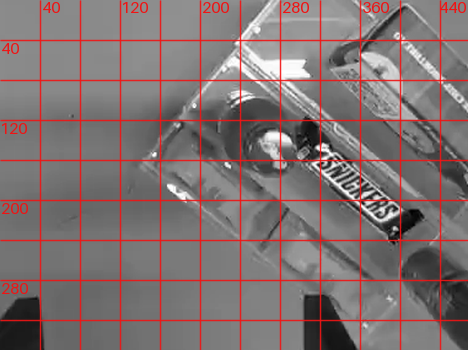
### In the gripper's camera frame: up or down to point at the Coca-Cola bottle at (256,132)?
The gripper should go up.

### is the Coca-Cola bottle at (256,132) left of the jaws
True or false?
false

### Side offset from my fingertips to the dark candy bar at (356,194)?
Looks like 0.144 m to the right.

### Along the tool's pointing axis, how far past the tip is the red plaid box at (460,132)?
0.126 m in the pointing direction.

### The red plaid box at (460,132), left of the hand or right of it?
Pretty sure it's right.

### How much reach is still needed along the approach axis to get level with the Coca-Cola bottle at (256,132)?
Around 0.107 m forward.

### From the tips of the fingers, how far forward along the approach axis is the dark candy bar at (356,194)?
About 0.264 m along the axis.

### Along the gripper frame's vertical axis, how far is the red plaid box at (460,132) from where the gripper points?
0.042 m up.

